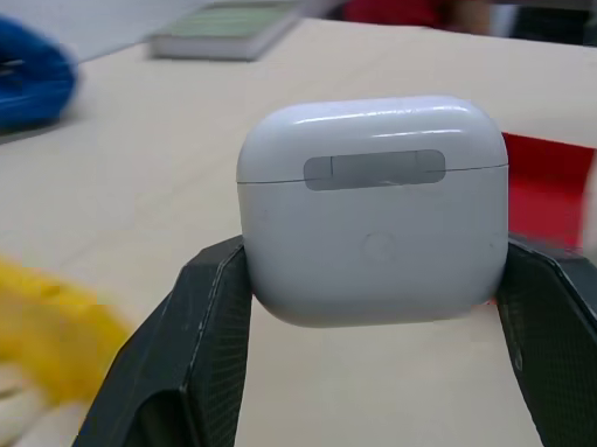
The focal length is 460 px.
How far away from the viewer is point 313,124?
0.085m

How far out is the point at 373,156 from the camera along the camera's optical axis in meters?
0.084

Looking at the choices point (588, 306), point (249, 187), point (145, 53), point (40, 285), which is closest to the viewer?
point (588, 306)

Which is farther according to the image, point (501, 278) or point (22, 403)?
point (22, 403)

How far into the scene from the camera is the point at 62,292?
188 millimetres

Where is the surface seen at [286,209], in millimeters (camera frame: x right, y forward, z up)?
(-2, 86, 3)

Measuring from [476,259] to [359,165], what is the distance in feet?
0.092

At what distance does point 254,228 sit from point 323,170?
17 mm

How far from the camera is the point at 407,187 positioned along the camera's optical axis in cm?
8.3

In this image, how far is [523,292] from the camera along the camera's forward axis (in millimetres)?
82

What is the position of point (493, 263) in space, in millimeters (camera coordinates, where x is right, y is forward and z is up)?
(37, 85, -8)

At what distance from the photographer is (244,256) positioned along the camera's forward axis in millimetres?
94

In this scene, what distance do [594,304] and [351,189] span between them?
0.043 m

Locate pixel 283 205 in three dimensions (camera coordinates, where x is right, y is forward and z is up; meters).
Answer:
(-0.003, 0.086, 0.003)

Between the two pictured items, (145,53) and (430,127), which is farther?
(145,53)

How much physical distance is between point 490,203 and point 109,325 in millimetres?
154

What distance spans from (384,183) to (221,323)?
1.48 inches

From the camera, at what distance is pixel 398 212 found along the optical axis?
0.276ft

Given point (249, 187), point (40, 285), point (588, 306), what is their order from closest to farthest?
point (588, 306)
point (249, 187)
point (40, 285)

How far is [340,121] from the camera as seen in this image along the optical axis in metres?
0.085

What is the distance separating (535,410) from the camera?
7.5 cm

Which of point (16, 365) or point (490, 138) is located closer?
point (490, 138)

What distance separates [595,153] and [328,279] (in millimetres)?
302
